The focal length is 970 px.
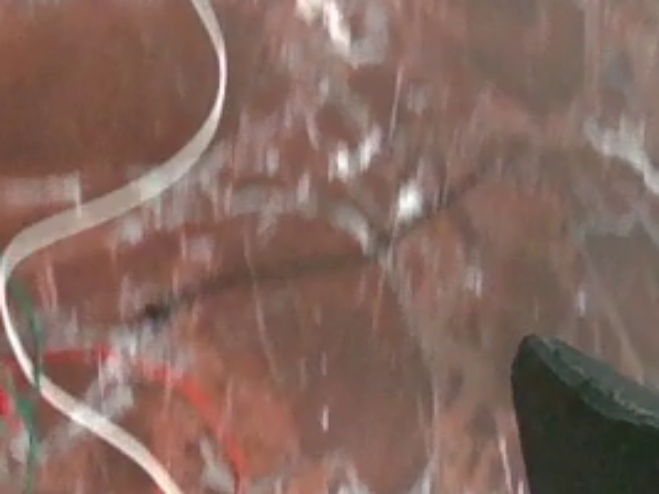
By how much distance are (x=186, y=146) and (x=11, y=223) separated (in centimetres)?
8.7

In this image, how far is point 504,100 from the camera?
1.862 ft

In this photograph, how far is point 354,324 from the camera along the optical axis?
462 millimetres

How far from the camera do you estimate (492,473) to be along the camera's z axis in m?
0.535

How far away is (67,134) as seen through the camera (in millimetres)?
355

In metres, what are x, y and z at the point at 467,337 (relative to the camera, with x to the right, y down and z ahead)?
(0.073, 0.048, 0.527)

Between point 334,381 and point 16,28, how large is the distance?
8.38 inches

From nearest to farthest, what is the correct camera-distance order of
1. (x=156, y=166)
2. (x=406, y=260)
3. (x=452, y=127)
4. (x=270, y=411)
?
(x=156, y=166)
(x=270, y=411)
(x=406, y=260)
(x=452, y=127)

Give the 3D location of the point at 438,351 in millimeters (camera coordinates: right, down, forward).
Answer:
(55, 54, 508)

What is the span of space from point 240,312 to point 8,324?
108 millimetres

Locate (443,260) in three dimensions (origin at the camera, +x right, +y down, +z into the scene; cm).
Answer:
(5.9, 0.7, 51.5)

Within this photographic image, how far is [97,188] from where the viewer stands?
1.190 ft

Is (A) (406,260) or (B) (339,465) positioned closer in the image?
(B) (339,465)

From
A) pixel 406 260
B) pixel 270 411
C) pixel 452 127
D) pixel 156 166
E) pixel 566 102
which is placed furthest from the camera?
pixel 566 102

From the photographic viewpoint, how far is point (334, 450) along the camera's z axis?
44.7cm

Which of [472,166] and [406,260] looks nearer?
[406,260]

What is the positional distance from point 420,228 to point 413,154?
3.8 cm

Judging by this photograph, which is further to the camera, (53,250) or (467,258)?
(467,258)

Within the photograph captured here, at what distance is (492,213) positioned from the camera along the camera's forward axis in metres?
0.552

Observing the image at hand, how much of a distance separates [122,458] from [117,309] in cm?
5.6

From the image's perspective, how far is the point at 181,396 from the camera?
386 millimetres

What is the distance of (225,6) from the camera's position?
41.5 cm

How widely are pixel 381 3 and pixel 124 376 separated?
0.239m
